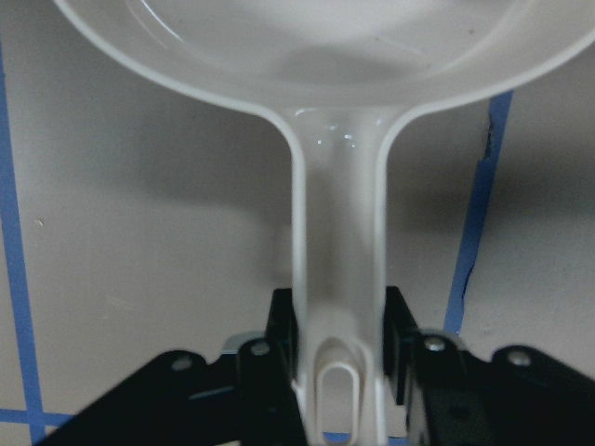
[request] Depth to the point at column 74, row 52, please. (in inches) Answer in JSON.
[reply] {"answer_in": 8.0}
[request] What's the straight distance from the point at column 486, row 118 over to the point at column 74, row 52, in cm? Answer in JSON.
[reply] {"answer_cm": 20.0}
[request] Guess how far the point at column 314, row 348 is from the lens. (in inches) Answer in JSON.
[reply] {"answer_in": 6.0}
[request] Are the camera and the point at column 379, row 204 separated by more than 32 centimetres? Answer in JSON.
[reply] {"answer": false}
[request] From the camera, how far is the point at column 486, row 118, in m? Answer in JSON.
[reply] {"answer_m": 0.211}
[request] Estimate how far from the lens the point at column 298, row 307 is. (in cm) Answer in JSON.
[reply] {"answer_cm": 14.3}
